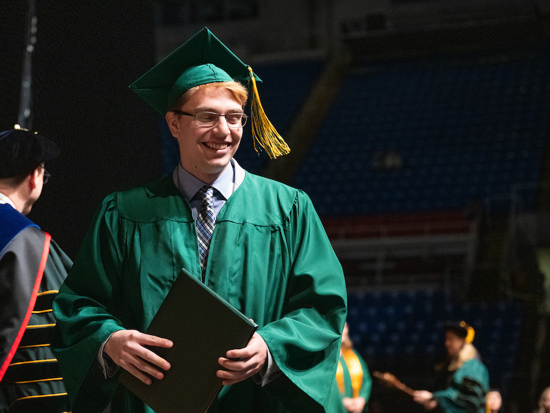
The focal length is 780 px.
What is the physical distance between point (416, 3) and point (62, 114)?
14.8 metres

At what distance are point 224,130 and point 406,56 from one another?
52.7 feet

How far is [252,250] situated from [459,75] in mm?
15056

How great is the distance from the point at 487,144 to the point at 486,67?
2.87 meters

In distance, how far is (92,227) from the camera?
177 cm

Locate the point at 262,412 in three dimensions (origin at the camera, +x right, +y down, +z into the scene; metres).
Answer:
(-0.03, 0.45, 1.70)

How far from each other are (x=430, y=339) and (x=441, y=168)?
12.4ft

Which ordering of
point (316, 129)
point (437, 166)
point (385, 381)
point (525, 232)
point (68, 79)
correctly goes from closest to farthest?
point (68, 79) < point (385, 381) < point (525, 232) < point (437, 166) < point (316, 129)

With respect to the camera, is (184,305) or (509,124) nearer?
(184,305)

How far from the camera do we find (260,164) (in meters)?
14.2

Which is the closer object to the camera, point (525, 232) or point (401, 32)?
point (525, 232)

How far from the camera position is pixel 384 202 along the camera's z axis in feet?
43.8

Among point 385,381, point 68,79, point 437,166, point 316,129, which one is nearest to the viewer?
point 68,79

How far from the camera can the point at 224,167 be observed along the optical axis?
179 centimetres

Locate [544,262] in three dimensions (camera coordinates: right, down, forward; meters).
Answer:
(4.12, 0.86, 12.13)

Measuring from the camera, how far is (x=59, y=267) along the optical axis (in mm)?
2396

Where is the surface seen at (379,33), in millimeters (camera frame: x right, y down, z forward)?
(2201, -3656, 16651)

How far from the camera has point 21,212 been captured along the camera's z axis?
253 centimetres

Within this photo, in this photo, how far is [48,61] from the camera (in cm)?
317

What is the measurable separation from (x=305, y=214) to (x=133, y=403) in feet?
1.84

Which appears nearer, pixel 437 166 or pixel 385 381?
pixel 385 381

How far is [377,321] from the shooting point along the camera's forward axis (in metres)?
11.4

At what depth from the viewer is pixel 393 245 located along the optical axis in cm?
1228
